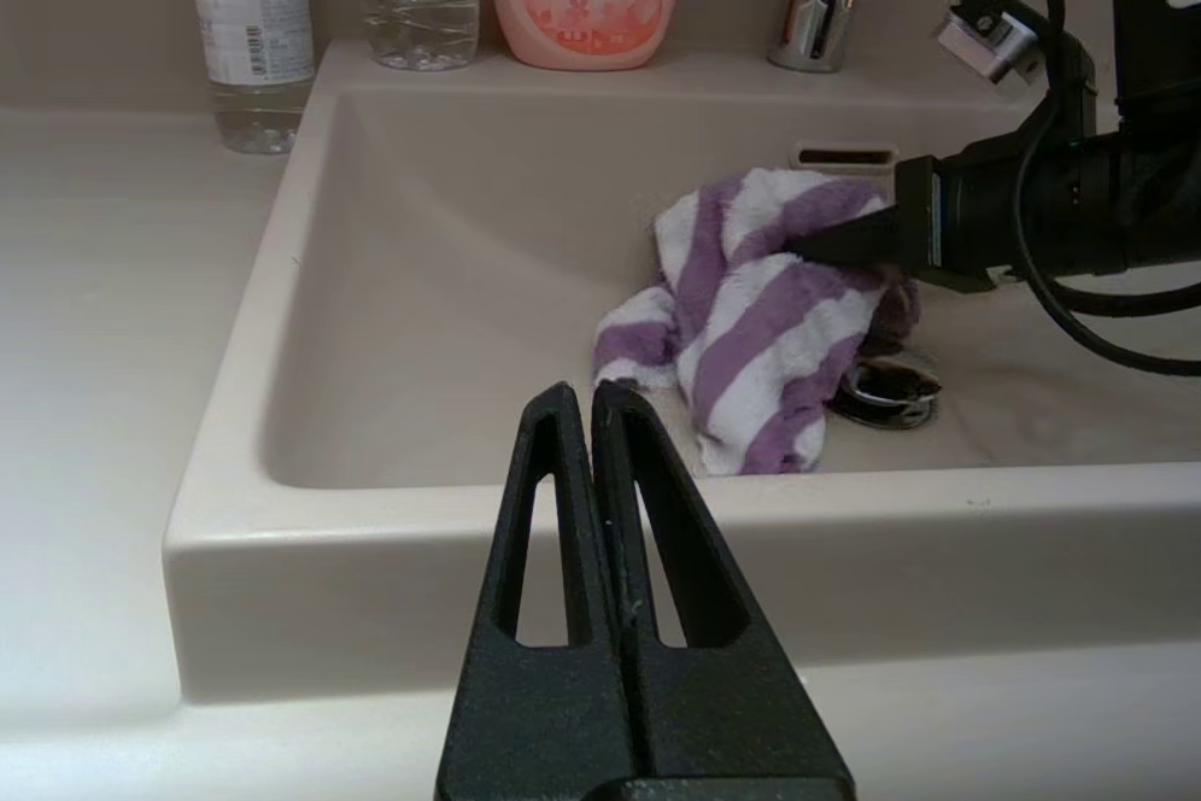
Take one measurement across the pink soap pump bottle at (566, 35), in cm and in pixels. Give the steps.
Actual span ~ 9.3 cm
Opposite edges: (505, 35), (663, 35)
Apparent span = 663 - 505 = 158 px
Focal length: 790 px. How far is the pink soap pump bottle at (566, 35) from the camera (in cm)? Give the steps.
Depth = focal length * actual span / apparent span = 790 * 9.3 / 158 = 46.5 cm
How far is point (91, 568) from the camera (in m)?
0.22
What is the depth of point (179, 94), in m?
0.49
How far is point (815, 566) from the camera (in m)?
0.18
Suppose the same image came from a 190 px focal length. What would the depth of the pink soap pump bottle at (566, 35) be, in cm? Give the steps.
Depth = focal length * actual span / apparent span = 190 * 9.3 / 158 = 11.2 cm
